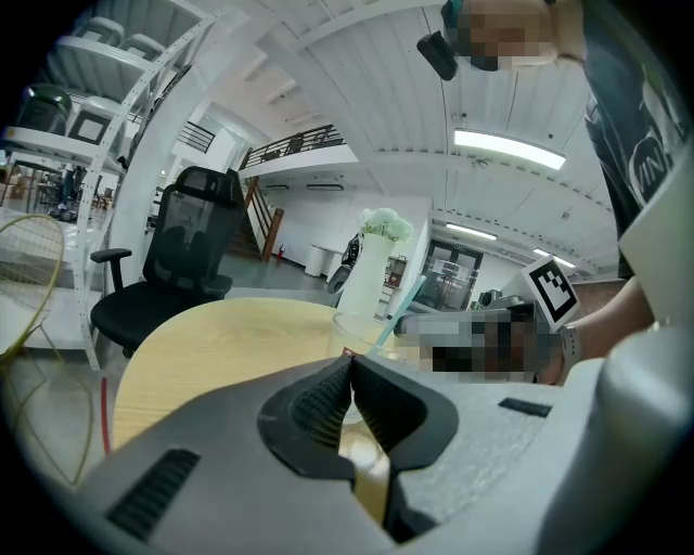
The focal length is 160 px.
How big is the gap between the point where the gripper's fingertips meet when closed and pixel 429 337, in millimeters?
74

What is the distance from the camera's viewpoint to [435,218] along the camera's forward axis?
3818mm

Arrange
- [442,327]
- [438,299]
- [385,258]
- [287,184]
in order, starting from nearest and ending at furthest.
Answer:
[442,327]
[385,258]
[287,184]
[438,299]

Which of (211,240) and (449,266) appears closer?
(211,240)

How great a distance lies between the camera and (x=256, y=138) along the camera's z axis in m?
4.775

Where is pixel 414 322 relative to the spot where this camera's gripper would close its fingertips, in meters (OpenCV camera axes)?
(0.057, -0.008, 0.042)

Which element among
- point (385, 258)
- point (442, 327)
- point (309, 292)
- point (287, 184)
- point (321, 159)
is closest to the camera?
point (442, 327)

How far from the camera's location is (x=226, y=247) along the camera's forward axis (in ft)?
2.589

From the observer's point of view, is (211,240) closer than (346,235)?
Yes

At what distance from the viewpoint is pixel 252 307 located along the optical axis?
1.087 ft

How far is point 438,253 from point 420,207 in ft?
8.737

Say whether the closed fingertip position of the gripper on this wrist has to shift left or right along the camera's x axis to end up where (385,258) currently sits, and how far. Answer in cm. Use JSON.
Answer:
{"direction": "right", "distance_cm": 7.7}

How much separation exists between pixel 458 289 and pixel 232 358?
6.049 m

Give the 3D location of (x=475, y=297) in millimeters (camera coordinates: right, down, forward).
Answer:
(4072, 692, 4488)

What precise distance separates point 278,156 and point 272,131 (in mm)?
2552

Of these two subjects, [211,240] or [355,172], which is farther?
[355,172]

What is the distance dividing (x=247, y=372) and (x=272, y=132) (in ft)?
26.532

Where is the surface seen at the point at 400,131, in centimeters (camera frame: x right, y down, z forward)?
(72.3, -201.7, 179.1)

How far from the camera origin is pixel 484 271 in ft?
14.523

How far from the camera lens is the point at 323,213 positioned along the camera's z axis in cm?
420.1

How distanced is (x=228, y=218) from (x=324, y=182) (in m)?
3.845

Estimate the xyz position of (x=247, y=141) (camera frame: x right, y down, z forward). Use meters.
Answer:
(-3.894, -5.213, 4.668)

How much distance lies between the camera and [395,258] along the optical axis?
3328 millimetres

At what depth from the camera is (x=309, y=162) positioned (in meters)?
3.029

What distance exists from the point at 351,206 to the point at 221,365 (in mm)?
4146

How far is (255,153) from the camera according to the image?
4712 millimetres

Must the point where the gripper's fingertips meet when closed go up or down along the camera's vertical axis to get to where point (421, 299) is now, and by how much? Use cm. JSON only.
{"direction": "down", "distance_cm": 77.3}
